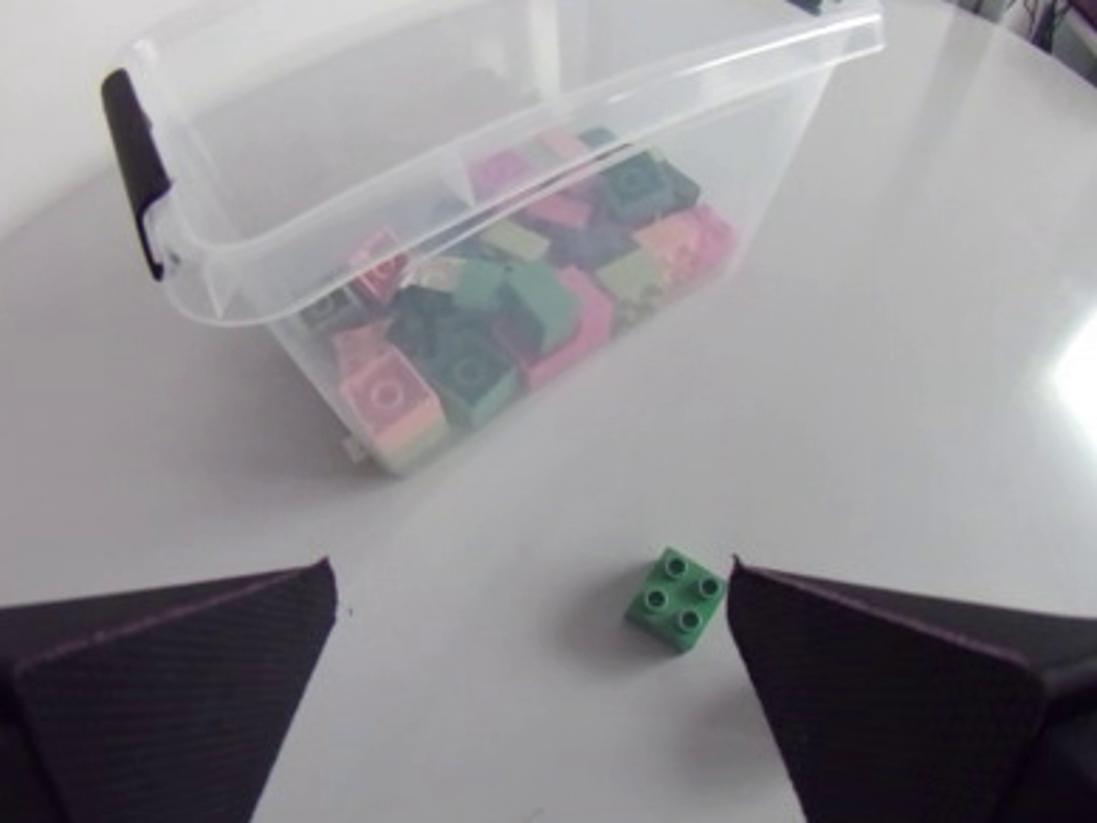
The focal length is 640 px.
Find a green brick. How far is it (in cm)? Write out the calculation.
Position in the image: (675, 601)
Edges: (654, 638), (698, 565)
Span in the image = sqrt((698 - 654)^2 + (638 - 565)^2) = 85 px
Actual span ≈ 3.4 cm
Distance = focal length * actual span / span in the image = 640 * 3.4 / 85 = 25.6 cm
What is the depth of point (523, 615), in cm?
26.1
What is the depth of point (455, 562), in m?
0.27
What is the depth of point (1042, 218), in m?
0.39
